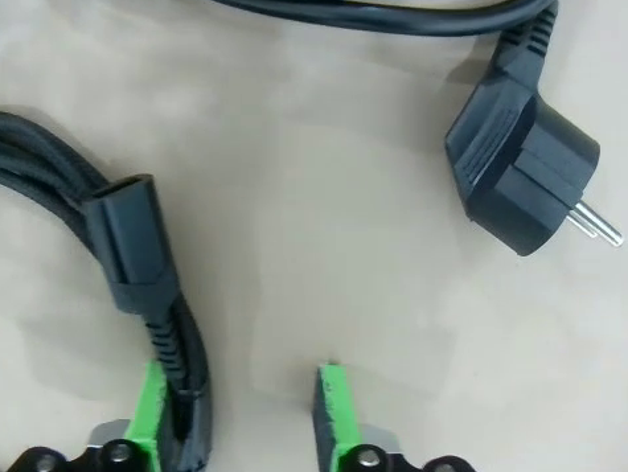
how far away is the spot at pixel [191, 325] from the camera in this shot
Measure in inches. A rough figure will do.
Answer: 5in or so.
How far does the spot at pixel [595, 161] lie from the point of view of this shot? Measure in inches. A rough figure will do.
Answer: Estimated at 4in.
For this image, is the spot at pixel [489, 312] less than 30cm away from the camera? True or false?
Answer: true
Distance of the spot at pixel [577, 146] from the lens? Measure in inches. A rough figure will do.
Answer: The spot at pixel [577, 146] sits about 4in away.
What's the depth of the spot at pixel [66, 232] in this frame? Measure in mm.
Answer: 131mm.
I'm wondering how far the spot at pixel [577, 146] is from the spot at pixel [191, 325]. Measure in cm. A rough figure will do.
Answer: 12cm
